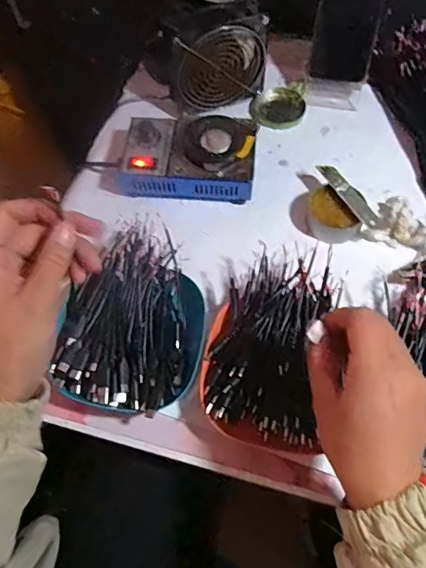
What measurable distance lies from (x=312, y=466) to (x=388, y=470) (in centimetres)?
12.8

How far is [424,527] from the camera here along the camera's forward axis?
276mm

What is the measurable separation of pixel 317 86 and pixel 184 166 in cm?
23.2

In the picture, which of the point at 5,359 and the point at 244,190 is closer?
the point at 5,359

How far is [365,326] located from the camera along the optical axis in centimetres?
30.6

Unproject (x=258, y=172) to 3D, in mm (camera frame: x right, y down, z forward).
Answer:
(54, -134, 552)

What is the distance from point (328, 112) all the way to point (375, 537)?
0.492 m

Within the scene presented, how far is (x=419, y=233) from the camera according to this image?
0.489 metres

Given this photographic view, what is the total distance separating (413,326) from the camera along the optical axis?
416 mm

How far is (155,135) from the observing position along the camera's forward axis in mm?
526

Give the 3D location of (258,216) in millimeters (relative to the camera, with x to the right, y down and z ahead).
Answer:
(52, -77, 530)

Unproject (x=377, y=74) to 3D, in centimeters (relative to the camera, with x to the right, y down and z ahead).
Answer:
(21.4, -27.3, 59.1)

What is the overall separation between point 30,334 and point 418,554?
261 mm

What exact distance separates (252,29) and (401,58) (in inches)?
8.28

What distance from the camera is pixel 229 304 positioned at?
446 mm

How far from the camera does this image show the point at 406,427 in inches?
11.53

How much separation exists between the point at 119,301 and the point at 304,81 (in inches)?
15.03

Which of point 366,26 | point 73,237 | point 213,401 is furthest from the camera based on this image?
point 366,26

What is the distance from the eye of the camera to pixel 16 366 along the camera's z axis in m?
0.294

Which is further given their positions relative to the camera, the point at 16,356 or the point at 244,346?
the point at 244,346

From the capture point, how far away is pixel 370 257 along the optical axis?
493 mm

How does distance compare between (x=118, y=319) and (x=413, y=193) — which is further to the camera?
(x=413, y=193)

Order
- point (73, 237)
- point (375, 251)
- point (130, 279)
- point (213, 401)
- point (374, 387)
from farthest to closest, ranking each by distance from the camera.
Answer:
point (375, 251) → point (130, 279) → point (213, 401) → point (73, 237) → point (374, 387)
